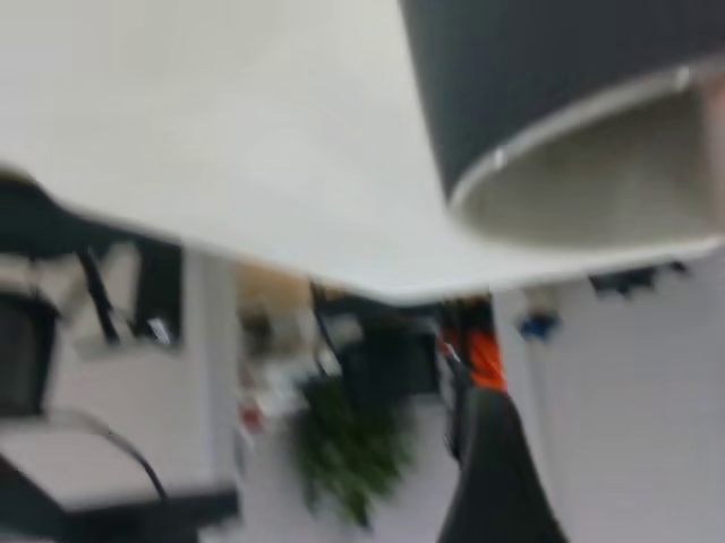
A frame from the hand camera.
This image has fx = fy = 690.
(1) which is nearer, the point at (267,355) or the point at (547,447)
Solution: the point at (547,447)
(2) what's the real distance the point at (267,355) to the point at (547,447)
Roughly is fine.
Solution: 2.8 metres
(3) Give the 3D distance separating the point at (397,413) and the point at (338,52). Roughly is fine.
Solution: 4.4 metres
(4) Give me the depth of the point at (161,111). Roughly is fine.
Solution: 0.3 metres
